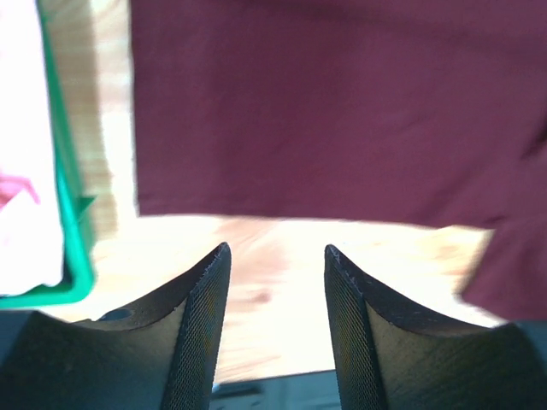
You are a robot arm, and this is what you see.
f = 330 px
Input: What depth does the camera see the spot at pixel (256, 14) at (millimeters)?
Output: Its depth is about 235 mm.
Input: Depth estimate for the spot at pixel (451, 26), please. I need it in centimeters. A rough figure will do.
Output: 26 cm.
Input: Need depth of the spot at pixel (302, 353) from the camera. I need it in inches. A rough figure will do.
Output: Maybe 15 in.
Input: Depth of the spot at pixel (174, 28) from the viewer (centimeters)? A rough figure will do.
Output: About 23 cm.
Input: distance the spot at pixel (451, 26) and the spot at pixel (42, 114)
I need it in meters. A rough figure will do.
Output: About 0.30 m, straight-line.
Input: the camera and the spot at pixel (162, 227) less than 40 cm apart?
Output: yes
